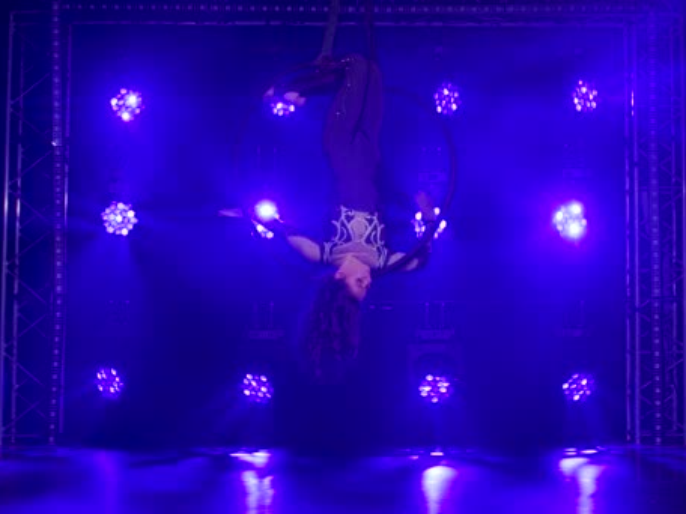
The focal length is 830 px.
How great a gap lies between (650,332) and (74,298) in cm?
517

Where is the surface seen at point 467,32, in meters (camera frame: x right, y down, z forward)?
(1.12, -2.03, 7.50)

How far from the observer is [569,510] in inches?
192

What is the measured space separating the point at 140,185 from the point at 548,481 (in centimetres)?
426

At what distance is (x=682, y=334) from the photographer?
740cm

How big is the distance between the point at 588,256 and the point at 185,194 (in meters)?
3.67

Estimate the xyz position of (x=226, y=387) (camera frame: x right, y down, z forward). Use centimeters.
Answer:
(-103, 115, 738)

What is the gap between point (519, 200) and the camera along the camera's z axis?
7.47 metres

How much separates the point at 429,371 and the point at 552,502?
2.36 m

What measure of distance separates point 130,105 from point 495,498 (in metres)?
4.62

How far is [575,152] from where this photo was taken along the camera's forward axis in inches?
295

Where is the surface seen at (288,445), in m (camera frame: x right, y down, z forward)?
(-0.48, 1.66, 7.34)

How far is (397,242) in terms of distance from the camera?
7.28 meters

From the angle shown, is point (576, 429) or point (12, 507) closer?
point (12, 507)

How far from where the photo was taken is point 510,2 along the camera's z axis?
721cm

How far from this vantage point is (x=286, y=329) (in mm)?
7385

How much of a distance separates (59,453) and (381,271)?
3.68m

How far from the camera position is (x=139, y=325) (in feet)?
24.3

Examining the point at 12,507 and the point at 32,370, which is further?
the point at 32,370

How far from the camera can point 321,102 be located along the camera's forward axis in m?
7.49
